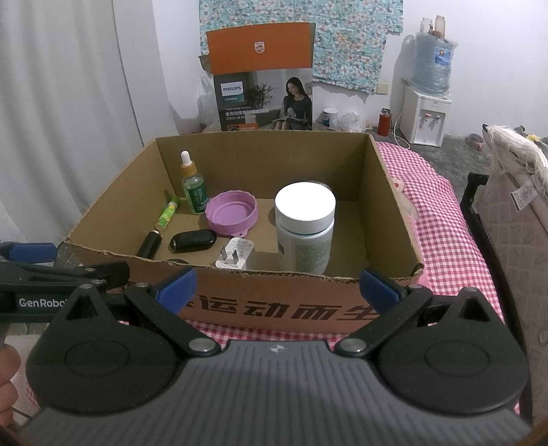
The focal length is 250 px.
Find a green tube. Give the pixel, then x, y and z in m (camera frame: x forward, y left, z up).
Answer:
[167,214], at (0.367, 0.176, -0.004)

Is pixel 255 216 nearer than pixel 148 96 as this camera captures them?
Yes

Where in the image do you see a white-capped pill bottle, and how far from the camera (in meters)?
[305, 226], 0.207 meters

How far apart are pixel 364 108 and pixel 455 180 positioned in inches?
30.71

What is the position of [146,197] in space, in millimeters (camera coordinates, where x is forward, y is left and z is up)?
(331, 193, 21)

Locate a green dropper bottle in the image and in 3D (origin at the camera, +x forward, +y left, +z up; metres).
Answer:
(194,187), at (0.352, 0.125, 0.036)

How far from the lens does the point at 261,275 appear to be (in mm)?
158

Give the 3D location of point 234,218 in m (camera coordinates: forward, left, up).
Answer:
(0.360, 0.066, -0.008)

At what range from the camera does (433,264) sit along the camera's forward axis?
0.284 m

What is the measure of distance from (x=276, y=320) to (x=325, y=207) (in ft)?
0.349

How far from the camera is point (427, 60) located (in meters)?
1.112

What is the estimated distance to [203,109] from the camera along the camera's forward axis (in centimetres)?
148.1

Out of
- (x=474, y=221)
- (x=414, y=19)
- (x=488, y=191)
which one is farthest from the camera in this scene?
(x=414, y=19)

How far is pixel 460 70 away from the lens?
1183mm

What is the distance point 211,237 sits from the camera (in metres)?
0.331

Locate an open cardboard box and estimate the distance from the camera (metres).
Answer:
[274, 309], 0.191 metres

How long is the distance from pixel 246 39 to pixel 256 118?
377 mm

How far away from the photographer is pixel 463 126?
142.5 cm

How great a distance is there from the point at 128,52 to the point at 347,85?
4.501 ft

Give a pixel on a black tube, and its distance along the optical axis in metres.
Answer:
(150,244), 0.317 metres

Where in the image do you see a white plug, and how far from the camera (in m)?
(235,258), 0.248 m

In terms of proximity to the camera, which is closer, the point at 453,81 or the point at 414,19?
the point at 414,19

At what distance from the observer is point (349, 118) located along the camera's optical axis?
1562 millimetres
